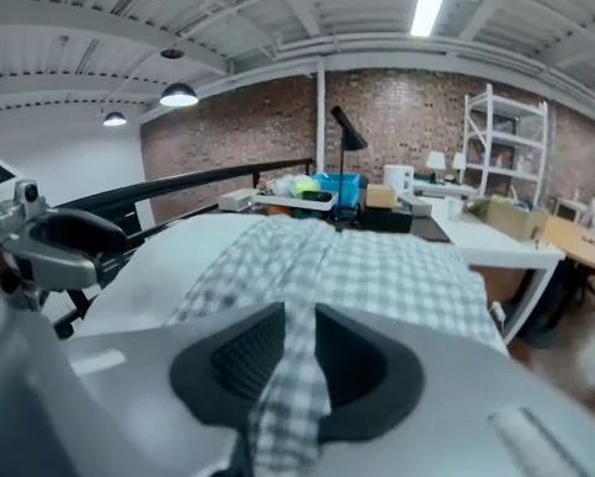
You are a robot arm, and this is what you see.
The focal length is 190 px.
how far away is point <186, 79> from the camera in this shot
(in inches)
117.0 inches
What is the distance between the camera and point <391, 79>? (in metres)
1.888 metres
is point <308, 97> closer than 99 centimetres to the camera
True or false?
false
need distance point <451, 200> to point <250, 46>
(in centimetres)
362.1 centimetres
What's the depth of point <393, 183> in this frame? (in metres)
1.115 metres
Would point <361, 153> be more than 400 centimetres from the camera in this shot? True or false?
false
